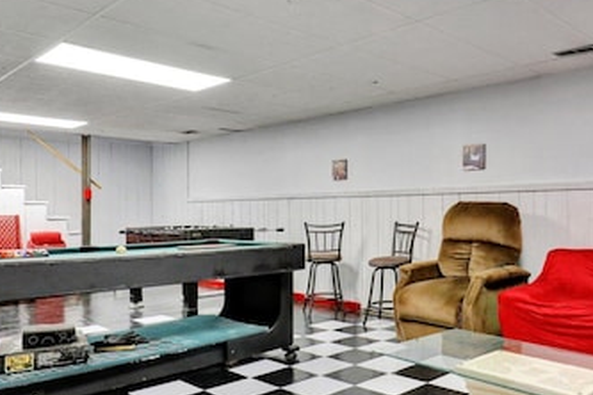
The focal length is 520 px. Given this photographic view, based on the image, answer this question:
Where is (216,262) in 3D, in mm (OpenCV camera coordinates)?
(-504, 441, 3699)

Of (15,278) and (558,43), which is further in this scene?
(558,43)

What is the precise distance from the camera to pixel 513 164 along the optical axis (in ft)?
15.4

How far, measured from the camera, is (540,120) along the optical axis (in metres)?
4.51

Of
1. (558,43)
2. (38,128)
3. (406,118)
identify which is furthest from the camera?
(38,128)

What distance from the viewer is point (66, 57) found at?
467cm

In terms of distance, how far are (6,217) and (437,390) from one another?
7145 mm

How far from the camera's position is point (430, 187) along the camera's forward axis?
544 cm

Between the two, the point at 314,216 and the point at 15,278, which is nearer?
the point at 15,278

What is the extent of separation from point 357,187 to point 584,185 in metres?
2.82

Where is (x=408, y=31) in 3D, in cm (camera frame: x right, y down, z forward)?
(79, -115, 356)

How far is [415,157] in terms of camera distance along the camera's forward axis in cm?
565

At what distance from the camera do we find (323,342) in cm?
462

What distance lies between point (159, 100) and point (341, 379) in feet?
12.8

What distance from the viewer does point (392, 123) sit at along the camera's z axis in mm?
5938

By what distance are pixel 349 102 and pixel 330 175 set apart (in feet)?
3.88

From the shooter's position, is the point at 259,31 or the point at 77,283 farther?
the point at 259,31

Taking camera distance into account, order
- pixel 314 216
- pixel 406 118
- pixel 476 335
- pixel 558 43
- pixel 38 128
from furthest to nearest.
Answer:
1. pixel 38 128
2. pixel 314 216
3. pixel 406 118
4. pixel 558 43
5. pixel 476 335

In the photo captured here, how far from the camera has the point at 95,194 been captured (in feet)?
34.1

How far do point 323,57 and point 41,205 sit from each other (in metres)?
5.99

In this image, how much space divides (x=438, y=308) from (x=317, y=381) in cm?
118

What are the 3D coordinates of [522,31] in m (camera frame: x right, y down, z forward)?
(1.55, -1.15, 3.40)

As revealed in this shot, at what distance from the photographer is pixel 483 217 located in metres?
4.56
